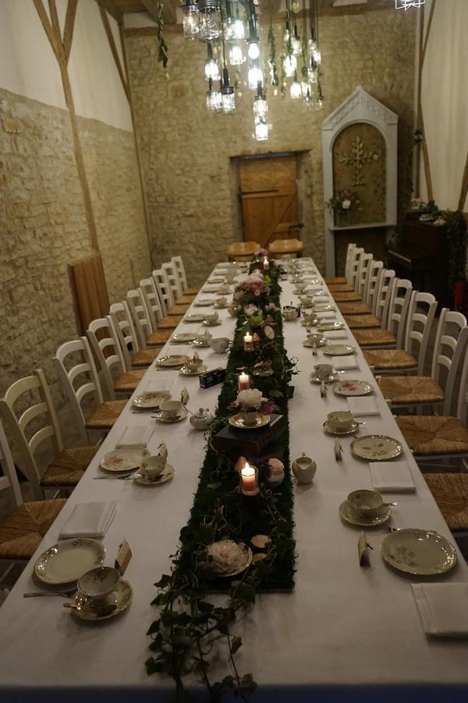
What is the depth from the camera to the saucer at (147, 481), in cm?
226.6
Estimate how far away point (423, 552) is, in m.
1.718
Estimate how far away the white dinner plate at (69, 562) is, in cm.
182.3
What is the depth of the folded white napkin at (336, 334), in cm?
411.9
